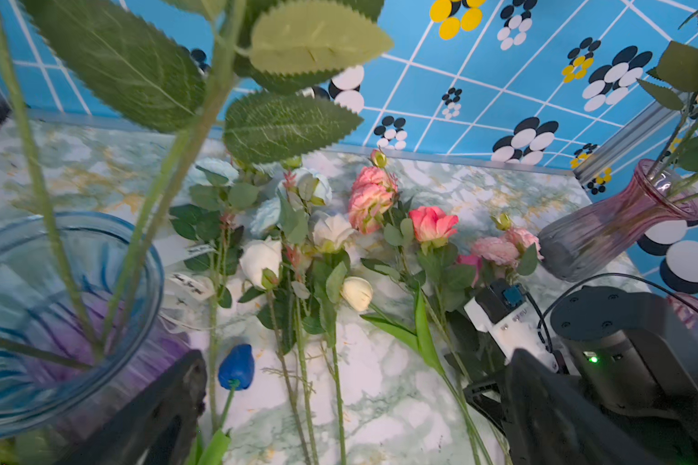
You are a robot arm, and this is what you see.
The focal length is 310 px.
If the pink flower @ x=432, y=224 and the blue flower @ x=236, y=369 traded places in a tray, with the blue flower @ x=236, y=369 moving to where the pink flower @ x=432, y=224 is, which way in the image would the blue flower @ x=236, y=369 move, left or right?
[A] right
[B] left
[A] right
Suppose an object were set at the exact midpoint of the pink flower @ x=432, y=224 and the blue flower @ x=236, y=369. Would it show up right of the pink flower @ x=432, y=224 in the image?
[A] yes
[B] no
[B] no
